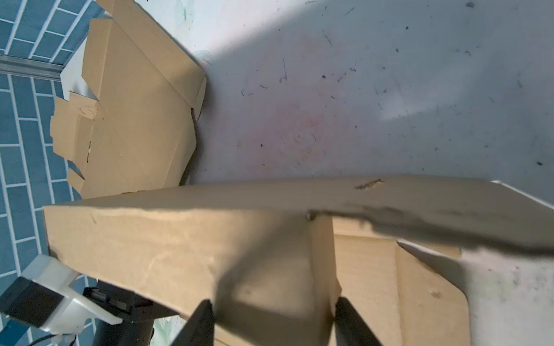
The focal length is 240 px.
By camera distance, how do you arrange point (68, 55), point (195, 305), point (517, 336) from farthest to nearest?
point (68, 55) > point (517, 336) > point (195, 305)

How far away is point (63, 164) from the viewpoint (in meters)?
0.652

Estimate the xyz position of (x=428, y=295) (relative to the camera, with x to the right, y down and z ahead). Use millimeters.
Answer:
(121, 92, 198)

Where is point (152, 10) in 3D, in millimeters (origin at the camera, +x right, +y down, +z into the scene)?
(-191, -232, 367)

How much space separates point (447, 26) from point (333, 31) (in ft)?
0.279

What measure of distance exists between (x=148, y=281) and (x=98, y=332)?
0.677 feet

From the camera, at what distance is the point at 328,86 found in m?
0.226

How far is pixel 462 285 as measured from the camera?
185mm

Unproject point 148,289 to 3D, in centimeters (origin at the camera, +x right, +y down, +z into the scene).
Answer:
(-6.7, 5.7, 12.5)

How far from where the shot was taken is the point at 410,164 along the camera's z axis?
0.196 m

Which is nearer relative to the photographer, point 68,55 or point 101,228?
point 101,228

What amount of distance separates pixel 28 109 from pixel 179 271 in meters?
0.806

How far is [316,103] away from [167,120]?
248mm

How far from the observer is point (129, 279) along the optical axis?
0.137m

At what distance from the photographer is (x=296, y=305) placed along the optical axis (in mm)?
77

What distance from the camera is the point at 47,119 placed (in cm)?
64.0

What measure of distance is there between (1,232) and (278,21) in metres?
0.751

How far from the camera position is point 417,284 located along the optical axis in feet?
0.661

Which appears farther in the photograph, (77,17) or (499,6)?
(77,17)

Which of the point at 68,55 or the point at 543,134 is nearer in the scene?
the point at 543,134

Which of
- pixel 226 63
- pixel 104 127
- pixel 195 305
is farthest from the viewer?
pixel 104 127

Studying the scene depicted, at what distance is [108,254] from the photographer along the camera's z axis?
14.9 cm

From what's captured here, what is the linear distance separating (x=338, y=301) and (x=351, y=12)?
21.2cm
